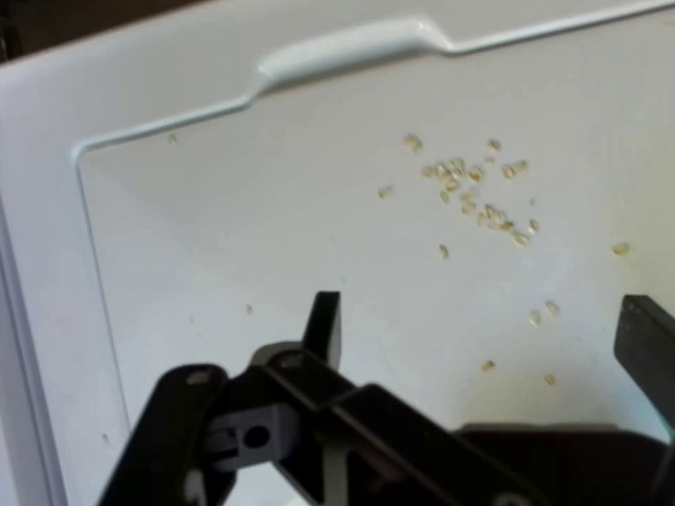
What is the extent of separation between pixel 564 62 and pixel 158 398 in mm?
328

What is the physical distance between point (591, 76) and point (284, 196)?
0.761 feet

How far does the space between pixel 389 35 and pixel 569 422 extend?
302 millimetres

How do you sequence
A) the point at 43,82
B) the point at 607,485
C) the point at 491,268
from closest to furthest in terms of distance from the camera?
the point at 607,485 → the point at 491,268 → the point at 43,82

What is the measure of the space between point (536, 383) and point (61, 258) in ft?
1.378

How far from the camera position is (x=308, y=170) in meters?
0.396

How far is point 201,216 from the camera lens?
432 mm

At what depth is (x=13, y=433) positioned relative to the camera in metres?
0.547

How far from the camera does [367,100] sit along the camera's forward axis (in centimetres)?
37.6

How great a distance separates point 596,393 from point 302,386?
304 millimetres

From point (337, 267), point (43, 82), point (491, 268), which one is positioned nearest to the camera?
point (491, 268)

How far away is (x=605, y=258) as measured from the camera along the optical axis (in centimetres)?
32.8

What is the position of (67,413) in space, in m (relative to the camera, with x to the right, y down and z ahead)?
(-0.251, 0.151, 0.505)

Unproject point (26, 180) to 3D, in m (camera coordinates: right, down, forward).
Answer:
(-0.279, -0.065, 0.490)

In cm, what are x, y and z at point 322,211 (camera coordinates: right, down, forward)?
(-1.1, -3.1, 39.4)

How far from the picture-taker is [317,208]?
39.5 cm

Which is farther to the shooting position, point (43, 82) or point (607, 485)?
point (43, 82)

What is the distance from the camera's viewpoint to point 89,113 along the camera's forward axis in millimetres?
459

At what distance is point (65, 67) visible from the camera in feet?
1.511

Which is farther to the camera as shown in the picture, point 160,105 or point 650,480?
point 160,105

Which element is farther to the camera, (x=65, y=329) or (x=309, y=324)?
(x=65, y=329)

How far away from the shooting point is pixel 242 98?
16.19 inches

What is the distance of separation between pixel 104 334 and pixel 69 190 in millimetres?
132
